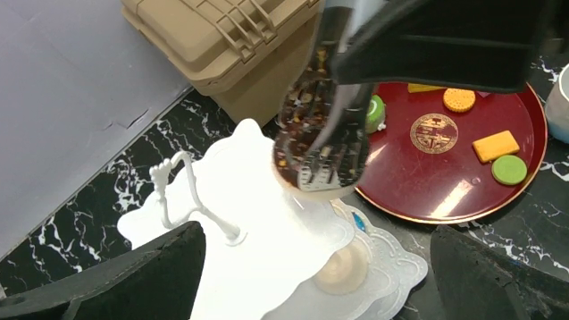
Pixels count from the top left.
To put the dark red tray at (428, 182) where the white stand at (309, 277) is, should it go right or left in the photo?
Left
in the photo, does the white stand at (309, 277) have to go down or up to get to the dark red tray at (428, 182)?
Up
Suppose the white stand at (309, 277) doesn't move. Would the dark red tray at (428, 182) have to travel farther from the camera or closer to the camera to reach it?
Closer
